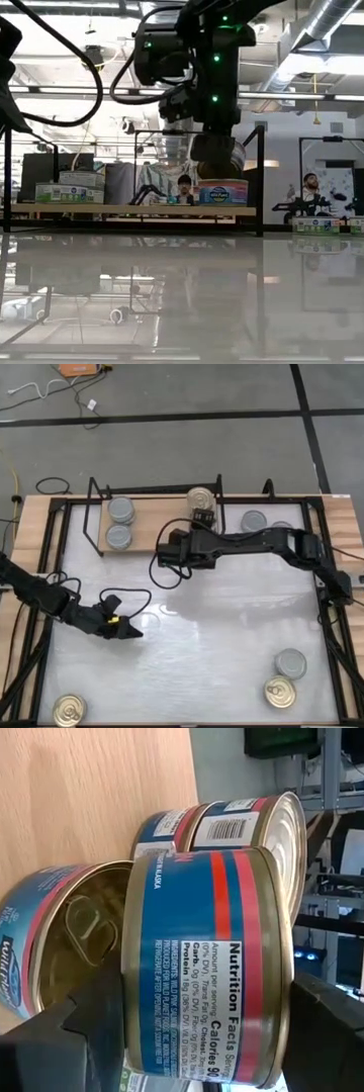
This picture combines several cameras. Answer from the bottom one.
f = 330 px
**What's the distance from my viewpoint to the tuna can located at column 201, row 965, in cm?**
8.6 centimeters.

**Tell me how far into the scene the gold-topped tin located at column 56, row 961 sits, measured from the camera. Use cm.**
11.5 centimeters.

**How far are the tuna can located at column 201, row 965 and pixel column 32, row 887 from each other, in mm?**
76 millimeters.

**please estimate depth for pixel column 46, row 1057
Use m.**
0.047 meters.

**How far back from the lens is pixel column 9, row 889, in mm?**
129 millimeters.

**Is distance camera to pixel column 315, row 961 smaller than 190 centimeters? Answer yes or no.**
No.

